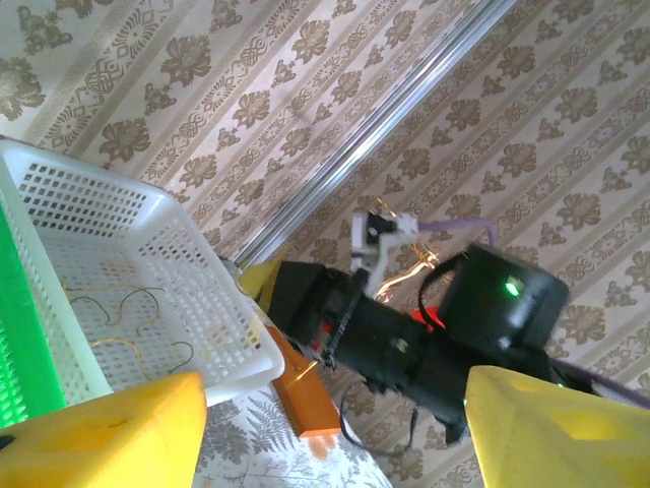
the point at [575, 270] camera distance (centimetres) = 67.7
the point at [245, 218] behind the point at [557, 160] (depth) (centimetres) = 12.0
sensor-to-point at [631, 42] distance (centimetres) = 68.5
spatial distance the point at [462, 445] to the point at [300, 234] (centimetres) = 53.0
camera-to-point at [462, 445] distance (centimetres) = 70.3
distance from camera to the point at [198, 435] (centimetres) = 9.1
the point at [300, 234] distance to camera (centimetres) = 90.4
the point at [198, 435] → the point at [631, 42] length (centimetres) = 90.8
